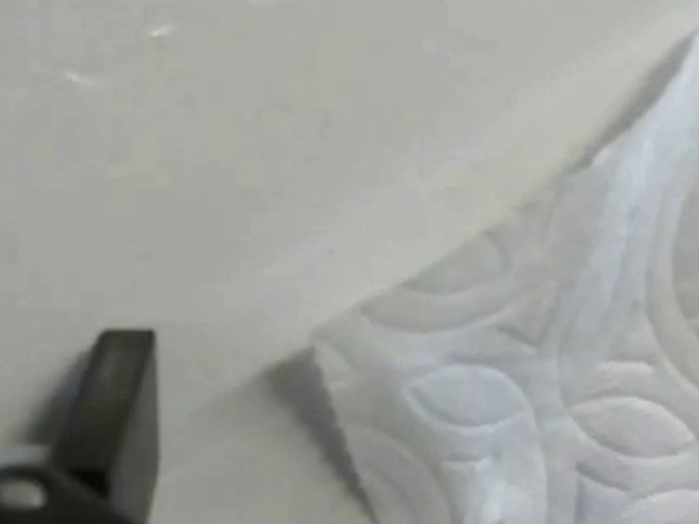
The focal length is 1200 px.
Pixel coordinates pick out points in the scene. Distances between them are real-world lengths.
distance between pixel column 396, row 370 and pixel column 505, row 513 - 33 millimeters.
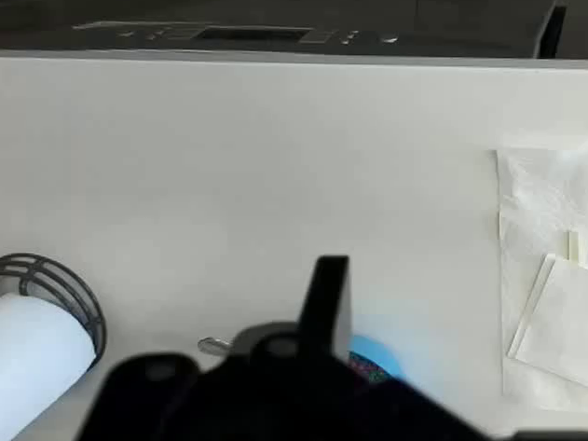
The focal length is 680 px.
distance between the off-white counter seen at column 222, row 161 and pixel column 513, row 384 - 365 millimeters.
